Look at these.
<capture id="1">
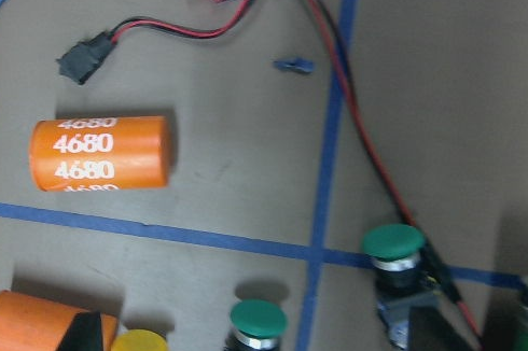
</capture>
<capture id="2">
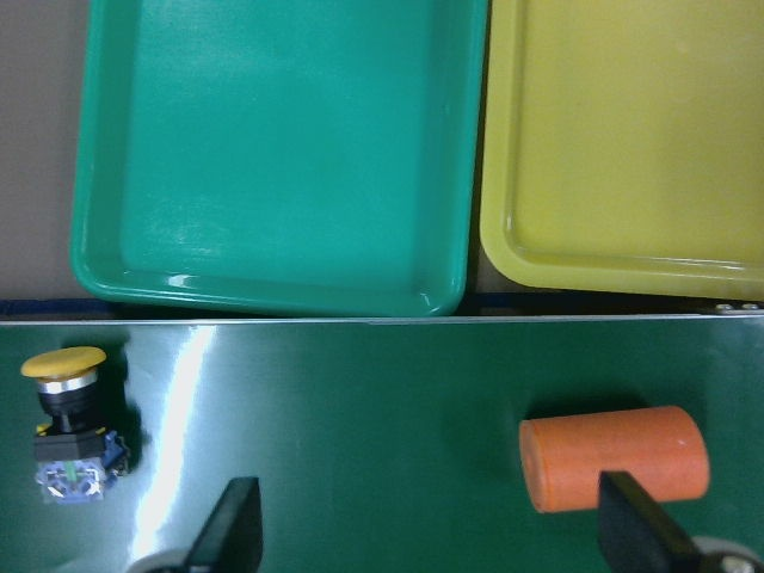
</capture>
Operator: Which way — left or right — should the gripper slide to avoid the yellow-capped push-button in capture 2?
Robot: right
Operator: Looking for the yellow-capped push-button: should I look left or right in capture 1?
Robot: left
